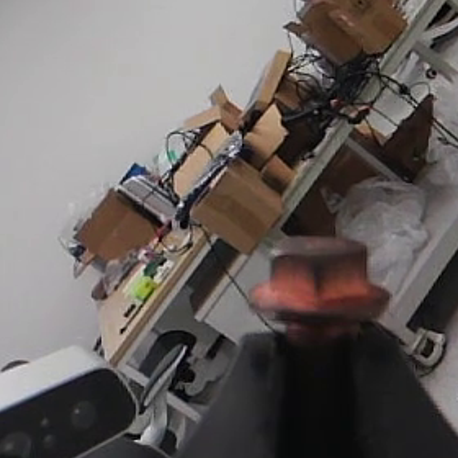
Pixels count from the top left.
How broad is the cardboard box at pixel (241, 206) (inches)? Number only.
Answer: 8.8
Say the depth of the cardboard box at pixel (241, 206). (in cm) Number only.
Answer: 240.6
